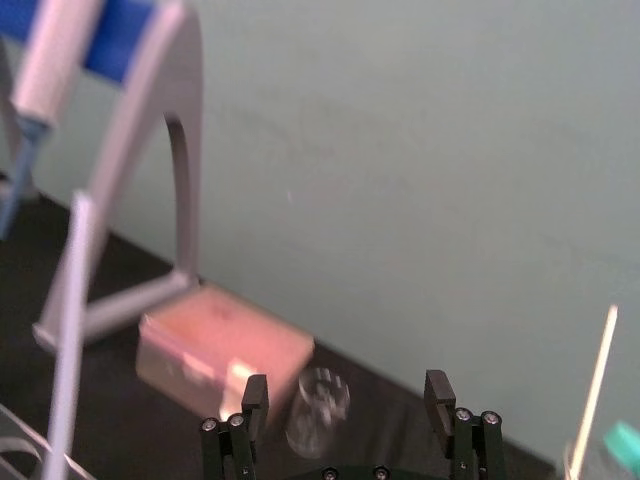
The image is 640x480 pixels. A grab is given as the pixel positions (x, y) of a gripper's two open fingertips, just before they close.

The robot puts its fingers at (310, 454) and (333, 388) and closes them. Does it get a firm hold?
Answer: Yes

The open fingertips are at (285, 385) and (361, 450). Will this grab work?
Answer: No

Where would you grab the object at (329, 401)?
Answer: [[298, 446], [350, 416]]

